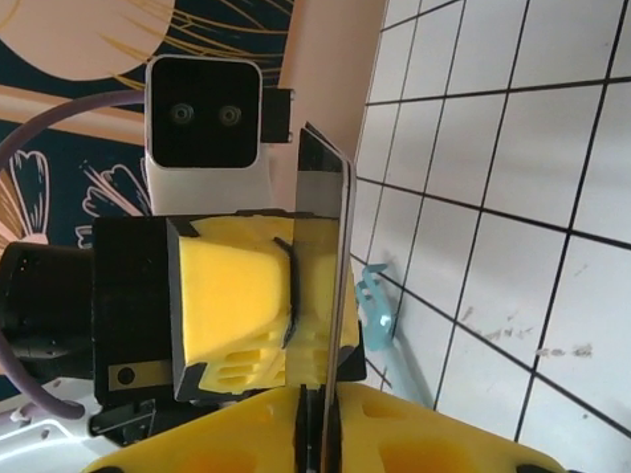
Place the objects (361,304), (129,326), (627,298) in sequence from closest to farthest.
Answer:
(129,326)
(627,298)
(361,304)

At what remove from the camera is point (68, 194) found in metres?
0.694

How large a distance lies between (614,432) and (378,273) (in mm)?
331

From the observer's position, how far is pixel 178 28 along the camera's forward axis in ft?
2.298

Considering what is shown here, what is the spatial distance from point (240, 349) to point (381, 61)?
0.624 metres

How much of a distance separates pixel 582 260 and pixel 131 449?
1.089ft

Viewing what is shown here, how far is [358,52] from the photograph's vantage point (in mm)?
766

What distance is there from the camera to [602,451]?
1.012 ft

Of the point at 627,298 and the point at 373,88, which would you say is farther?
the point at 373,88

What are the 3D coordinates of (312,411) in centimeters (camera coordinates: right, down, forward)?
(-0.1, 2.8, 8.3)

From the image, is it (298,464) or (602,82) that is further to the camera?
(602,82)

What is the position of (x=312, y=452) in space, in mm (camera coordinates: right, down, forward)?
(-1, 33, 81)

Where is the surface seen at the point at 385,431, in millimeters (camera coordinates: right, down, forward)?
(10, 27, 73)

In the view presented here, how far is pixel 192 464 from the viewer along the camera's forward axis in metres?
0.070

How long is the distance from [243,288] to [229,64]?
105mm

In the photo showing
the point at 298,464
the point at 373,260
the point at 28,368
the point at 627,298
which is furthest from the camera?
the point at 373,260

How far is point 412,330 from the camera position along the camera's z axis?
52.3 cm

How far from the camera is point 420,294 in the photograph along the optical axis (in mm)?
518

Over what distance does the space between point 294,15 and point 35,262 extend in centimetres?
60.3

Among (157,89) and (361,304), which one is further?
(361,304)

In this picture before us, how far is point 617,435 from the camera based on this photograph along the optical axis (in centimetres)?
30.1

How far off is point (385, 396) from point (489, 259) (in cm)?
36.6

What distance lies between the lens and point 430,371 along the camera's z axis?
486 millimetres
